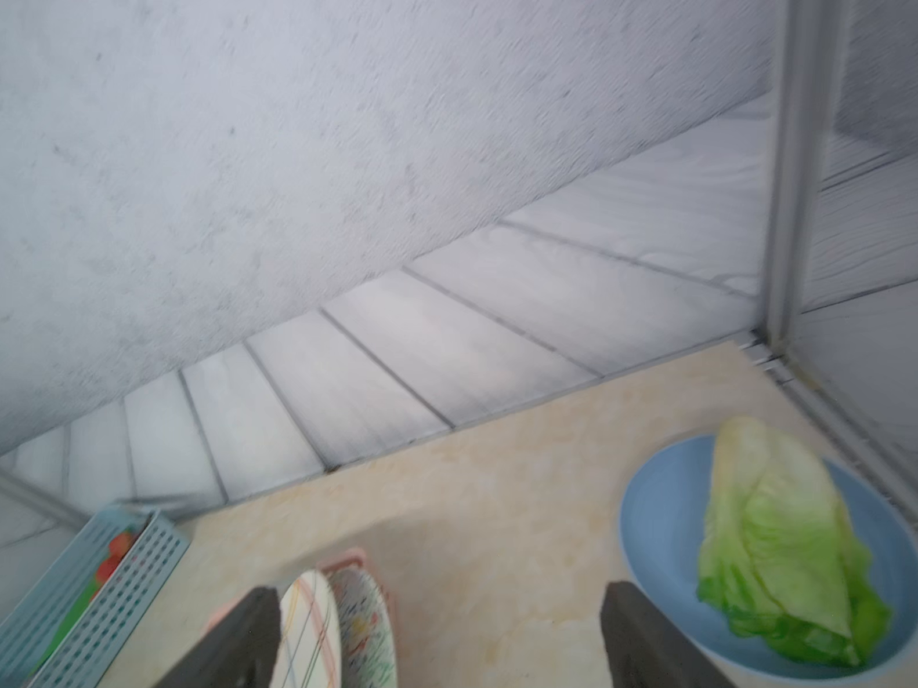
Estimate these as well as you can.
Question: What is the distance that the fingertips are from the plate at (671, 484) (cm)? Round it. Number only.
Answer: 35

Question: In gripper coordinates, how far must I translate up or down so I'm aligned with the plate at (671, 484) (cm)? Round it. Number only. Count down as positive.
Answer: 16

